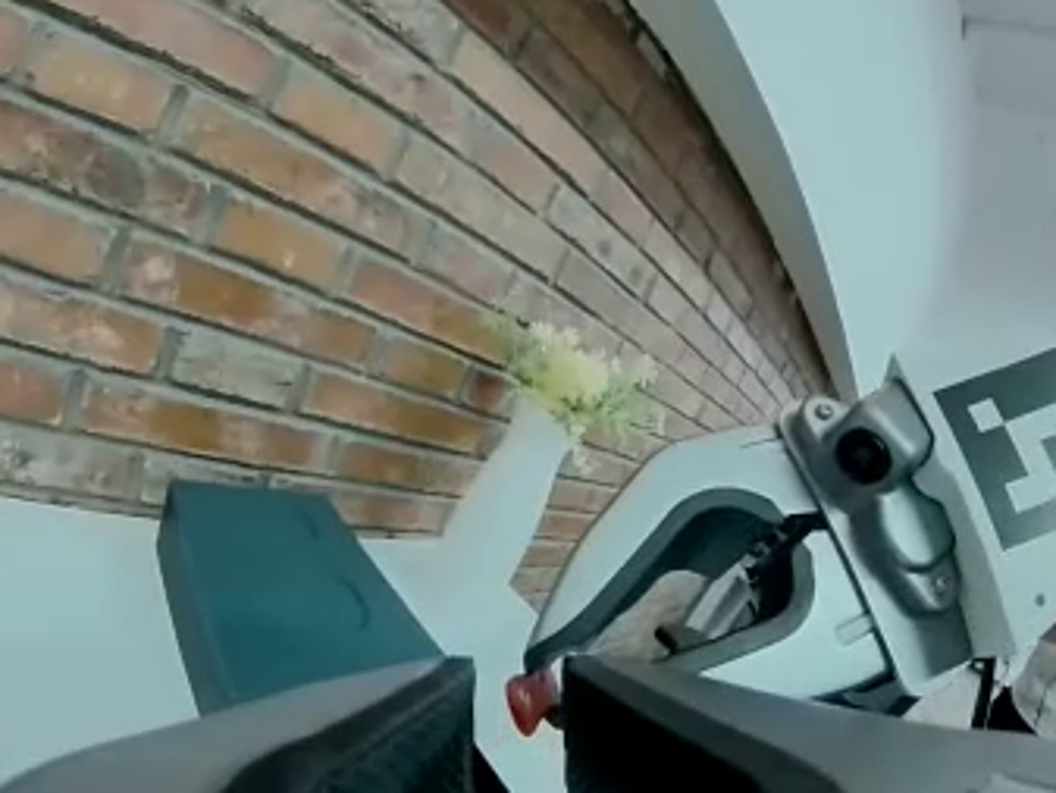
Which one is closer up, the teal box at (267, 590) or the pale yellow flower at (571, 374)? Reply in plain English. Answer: That would be the teal box.
